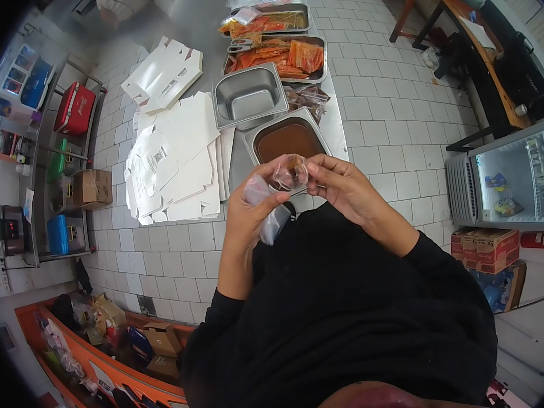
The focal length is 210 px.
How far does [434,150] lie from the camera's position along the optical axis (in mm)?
1262

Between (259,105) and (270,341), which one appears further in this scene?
(259,105)

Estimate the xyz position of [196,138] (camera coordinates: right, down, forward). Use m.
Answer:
(-0.214, -0.182, 0.539)

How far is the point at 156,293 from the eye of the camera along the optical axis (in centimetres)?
150.1

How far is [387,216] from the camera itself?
26.7cm

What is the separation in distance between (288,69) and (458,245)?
1.63m

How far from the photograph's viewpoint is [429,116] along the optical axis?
50.09 inches

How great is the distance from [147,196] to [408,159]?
62.64 inches

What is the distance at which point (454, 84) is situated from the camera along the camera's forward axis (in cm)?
121.2

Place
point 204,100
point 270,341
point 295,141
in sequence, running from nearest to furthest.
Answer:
point 270,341 → point 295,141 → point 204,100

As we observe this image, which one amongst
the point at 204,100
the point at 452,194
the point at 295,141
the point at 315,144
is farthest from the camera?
the point at 452,194

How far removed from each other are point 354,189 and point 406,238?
0.12 metres

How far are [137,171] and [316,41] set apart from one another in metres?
0.71

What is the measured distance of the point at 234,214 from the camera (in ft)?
0.95

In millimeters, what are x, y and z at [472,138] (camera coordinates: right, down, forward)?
(1797, -592, 1152)

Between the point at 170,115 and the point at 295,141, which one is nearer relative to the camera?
the point at 295,141

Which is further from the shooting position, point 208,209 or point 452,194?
point 452,194

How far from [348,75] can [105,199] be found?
237.3cm

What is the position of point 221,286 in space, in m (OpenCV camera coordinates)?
(-0.087, 0.140, 0.330)

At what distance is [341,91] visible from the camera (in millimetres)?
1359

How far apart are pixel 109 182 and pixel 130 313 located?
1221 millimetres

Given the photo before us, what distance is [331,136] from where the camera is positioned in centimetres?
52.3

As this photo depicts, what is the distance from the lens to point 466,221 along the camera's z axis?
995 millimetres
